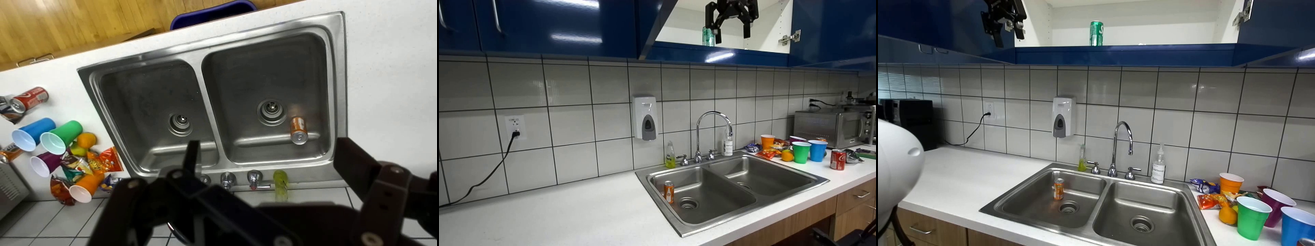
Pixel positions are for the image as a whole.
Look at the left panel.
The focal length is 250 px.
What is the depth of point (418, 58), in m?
0.63
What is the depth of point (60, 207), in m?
1.12
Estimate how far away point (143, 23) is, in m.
1.68
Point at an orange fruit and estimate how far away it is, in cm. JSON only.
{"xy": [86, 139], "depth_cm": 96.5}
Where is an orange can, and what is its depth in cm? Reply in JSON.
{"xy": [298, 130], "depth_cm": 84.5}
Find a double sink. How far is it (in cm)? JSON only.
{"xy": [207, 92], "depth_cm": 79.1}
